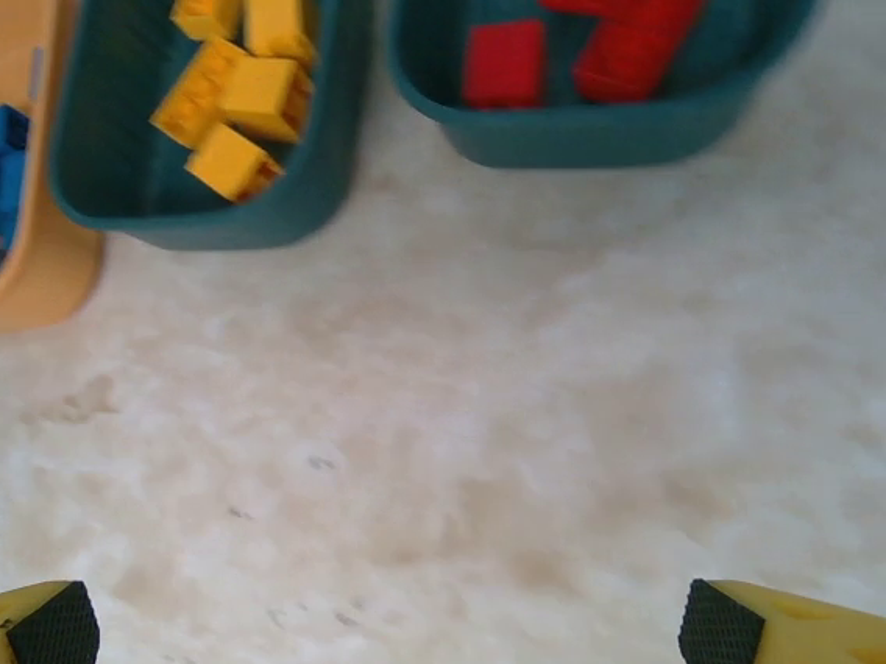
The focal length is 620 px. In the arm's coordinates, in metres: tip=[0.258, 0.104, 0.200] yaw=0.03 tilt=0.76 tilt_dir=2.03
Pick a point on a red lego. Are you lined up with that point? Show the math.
Red lego: pixel (506, 53)
Where the gripper would land, going straight down: (548, 551)
Error right in the image ≈ 0.000 m
Error up in the image ≈ 0.223 m
Image right, in the arm's axes = (cos(yaw), sin(yaw)) = (cos(0.03), sin(0.03)) = (1.000, 0.030)
Image up, in the arm's axes = (-sin(yaw), cos(yaw)) = (-0.030, 1.000)
Move = error right × image right + error up × image up = 0.000 × (1.000, 0.030) + 0.223 × (-0.030, 1.000) = (-0.007, 0.223) m
Goal = tip + move = (0.258, 0.104) + (-0.007, 0.223) = (0.251, 0.327) m
Distance to move = √((-0.007)² + 0.223²) = 0.223 m
Lined up (within 0.02 m)? 0.223 ≥ 0.02, so no
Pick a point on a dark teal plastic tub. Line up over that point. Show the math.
Dark teal plastic tub: pixel (117, 172)
Where the gripper would land, going straight down: (548, 551)
Error right in the image ≈ -0.236 m
Error up in the image ≈ 0.219 m
Image right, in the arm's axes = (cos(yaw), sin(yaw)) = (cos(0.03), sin(0.03)) = (1.000, 0.030)
Image up, in the arm's axes = (-sin(yaw), cos(yaw)) = (-0.030, 1.000)
Move = error right × image right + error up × image up = -0.236 × (1.000, 0.030) + 0.219 × (-0.030, 1.000) = (-0.243, 0.212) m
Goal = tip + move = (0.258, 0.104) + (-0.243, 0.212) = (0.015, 0.316) m
Distance to move = √((-0.243)² + 0.212²) = 0.322 m
Already lined up (within 0.02 m)? 0.322 ≥ 0.02, so no
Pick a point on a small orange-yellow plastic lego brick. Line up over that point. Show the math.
Small orange-yellow plastic lego brick: pixel (228, 162)
Where the gripper would land, going straight down: (548, 551)
Error right in the image ≈ -0.149 m
Error up in the image ≈ 0.200 m
Image right, in the arm's axes = (cos(yaw), sin(yaw)) = (cos(0.03), sin(0.03)) = (1.000, 0.030)
Image up, in the arm's axes = (-sin(yaw), cos(yaw)) = (-0.030, 1.000)
Move = error right × image right + error up × image up = -0.149 × (1.000, 0.030) + 0.200 × (-0.030, 1.000) = (-0.155, 0.196) m
Goal = tip + move = (0.258, 0.104) + (-0.155, 0.196) = (0.103, 0.300) m
Distance to move = √((-0.155)² + 0.196²) = 0.250 m
Already lined up (within 0.02 m)? 0.250 ≥ 0.02, so no
